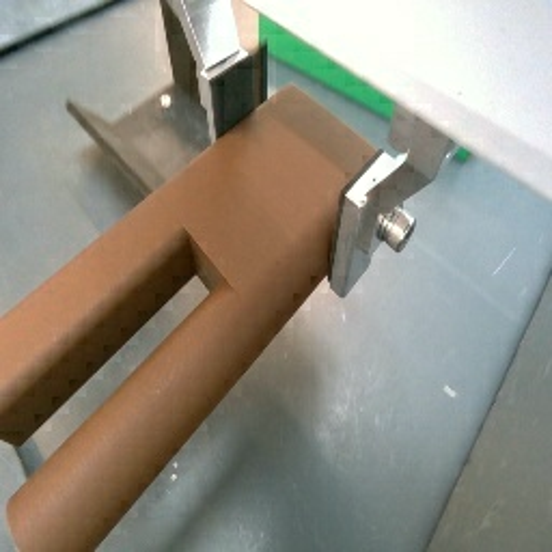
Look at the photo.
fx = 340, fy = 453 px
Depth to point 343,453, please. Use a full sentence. Seen from the camera, point 343,453 lies at a depth of 18.2 centimeters.
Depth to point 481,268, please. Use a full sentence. Seen from the camera, point 481,268 lies at a depth of 23.7 centimeters.
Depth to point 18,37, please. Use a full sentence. Seen from the camera, point 18,37 lies at a depth of 36.2 centimeters.
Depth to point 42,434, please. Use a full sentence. Seen from the camera, point 42,434 lies at a depth of 18.5 centimeters.
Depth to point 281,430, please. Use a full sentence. Seen from the camera, point 281,430 lies at a depth of 18.7 centimeters.
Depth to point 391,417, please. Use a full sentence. Seen from the camera, point 391,417 lies at a depth of 19.1 centimeters.
